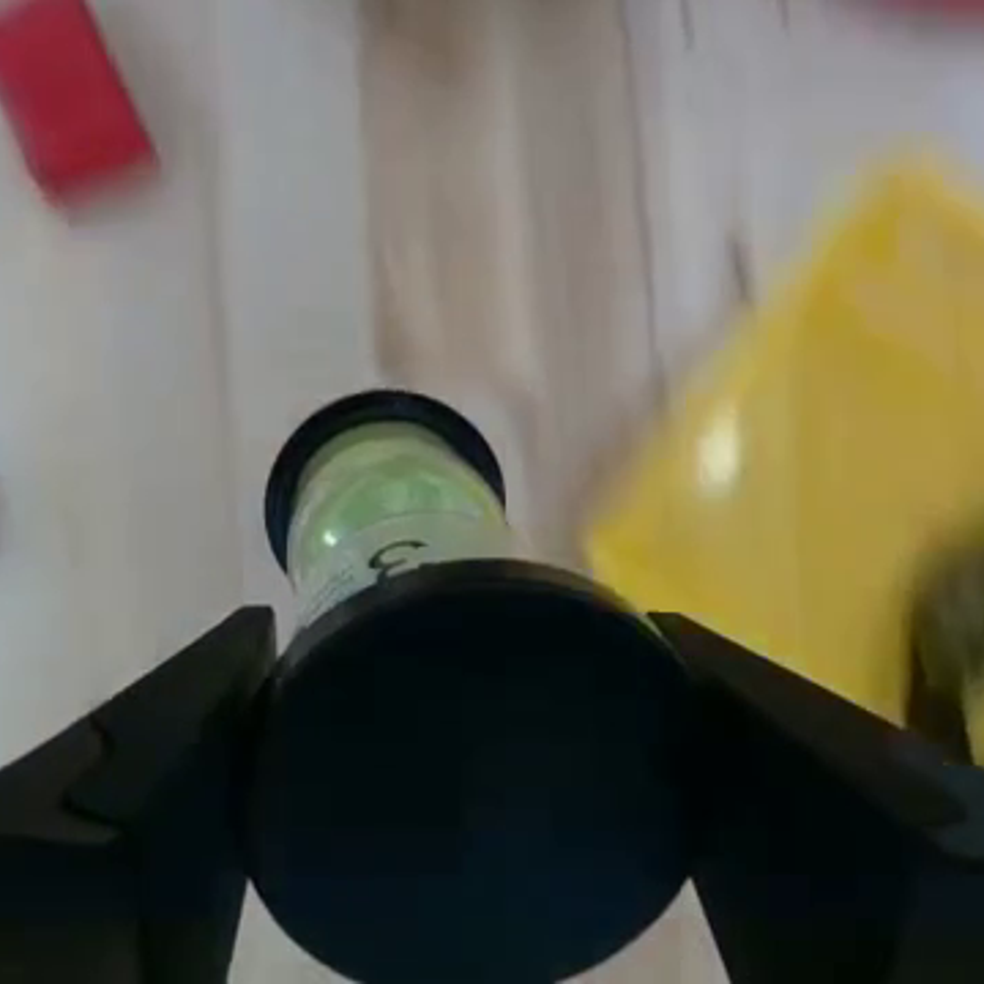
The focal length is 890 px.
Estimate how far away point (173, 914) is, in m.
0.07
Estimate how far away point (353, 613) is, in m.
0.08
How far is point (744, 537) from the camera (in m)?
0.24
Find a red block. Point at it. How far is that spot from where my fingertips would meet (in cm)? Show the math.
Where the fingertips would meet: pixel (463, 649), depth ≈ 10.9 cm
Red block: pixel (86, 113), depth ≈ 25.2 cm
Ahead = object depth - fingertip depth = 25.2 - 10.9 = 14.3 cm
Right of the fingertips ≈ -9.3 cm
Down from the fingertips ≈ -12.8 cm
Total distance = √(ahead² + right² + down²) = √(14.3² + (-9.3)² + (-12.8)²) = 21.3 cm
